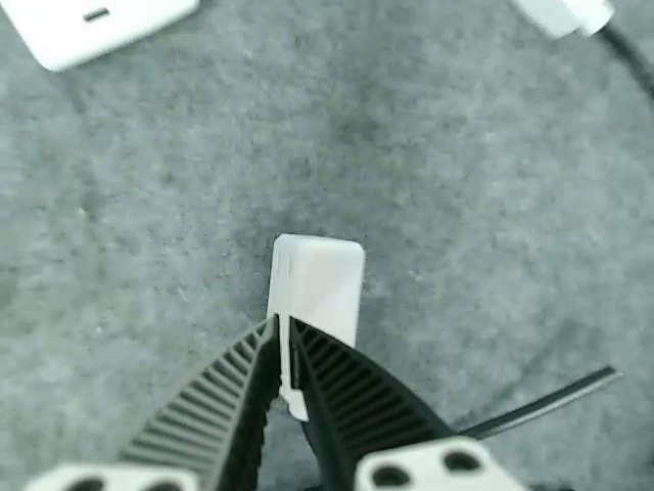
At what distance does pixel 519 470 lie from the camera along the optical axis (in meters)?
0.181

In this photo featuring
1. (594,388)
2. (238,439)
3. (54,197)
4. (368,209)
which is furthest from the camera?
(594,388)

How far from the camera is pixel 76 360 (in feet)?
0.475

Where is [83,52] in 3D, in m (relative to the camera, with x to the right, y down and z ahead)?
(-0.067, -0.054, 0.128)

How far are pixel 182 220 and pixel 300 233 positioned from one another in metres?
0.040

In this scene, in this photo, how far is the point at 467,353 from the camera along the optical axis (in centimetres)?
17.6

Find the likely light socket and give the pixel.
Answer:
[319, 281]

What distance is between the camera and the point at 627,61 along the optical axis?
0.192 m

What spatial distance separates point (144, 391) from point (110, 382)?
0.011 meters

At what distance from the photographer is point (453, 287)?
0.174 m

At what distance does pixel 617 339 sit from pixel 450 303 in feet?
0.255

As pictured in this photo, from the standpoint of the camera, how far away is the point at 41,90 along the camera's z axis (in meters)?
0.142

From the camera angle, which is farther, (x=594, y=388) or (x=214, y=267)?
(x=594, y=388)

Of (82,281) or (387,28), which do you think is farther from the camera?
(387,28)

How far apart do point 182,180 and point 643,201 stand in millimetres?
185

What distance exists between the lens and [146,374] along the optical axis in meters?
0.149

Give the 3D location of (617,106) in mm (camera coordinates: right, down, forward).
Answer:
(120, -58, 191)

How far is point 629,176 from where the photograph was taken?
192 mm
